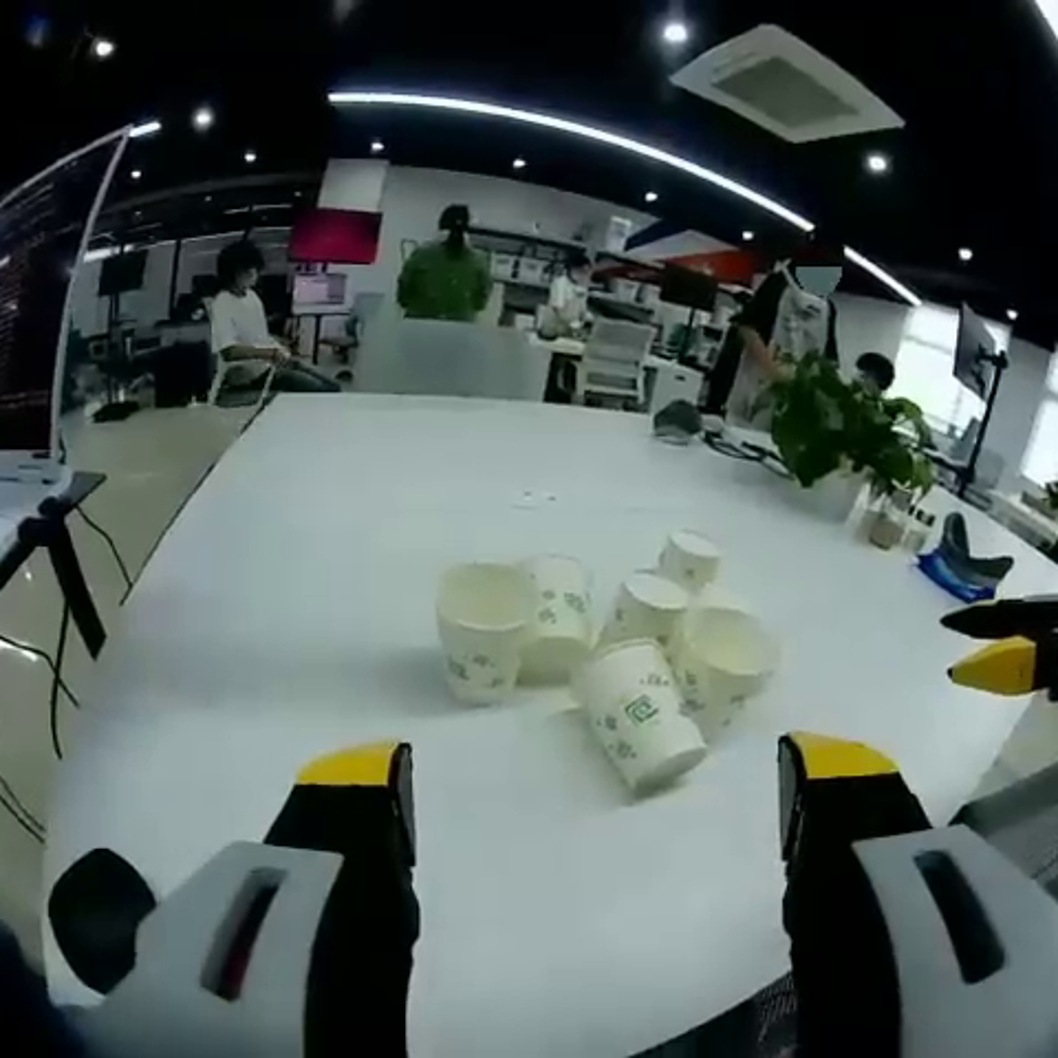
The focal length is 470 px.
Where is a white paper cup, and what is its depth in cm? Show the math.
Pixel: (486, 600)
Edge pixels: (484, 565), (484, 702)
Span in pixels = 702 - 565 = 137 px
Physical span ≈ 9.7 cm
Distance = focal length × physical span / span in pixels = 470 × 9.7 / 137 = 33.3 cm
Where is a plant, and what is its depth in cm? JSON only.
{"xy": [834, 424], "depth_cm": 74.3}
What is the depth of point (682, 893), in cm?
20.5
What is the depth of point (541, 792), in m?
0.260
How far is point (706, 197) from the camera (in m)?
4.396
